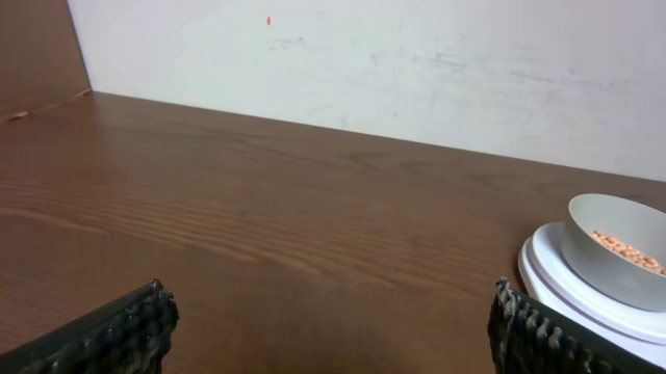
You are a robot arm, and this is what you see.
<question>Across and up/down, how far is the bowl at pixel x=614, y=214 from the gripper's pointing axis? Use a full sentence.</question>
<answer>The sideways and vertical offset from the gripper's axis to the bowl at pixel x=614, y=214 is 28.2 cm right and 10.1 cm down.</answer>
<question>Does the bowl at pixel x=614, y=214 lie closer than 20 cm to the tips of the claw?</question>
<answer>no</answer>
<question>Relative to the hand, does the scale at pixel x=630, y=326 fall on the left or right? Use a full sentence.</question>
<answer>Relative to the gripper, the scale at pixel x=630, y=326 is on the right.</answer>
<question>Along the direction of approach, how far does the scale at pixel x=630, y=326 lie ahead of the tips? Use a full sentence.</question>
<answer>The along-axis distance from the fingertips to the scale at pixel x=630, y=326 works out to 12.1 cm.</answer>
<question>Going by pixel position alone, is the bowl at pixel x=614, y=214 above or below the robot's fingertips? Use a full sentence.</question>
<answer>In the camera image, the bowl at pixel x=614, y=214 is above the robot's fingertips.</answer>
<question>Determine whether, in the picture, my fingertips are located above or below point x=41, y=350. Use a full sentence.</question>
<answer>In the picture, the fingertips are above point x=41, y=350.</answer>
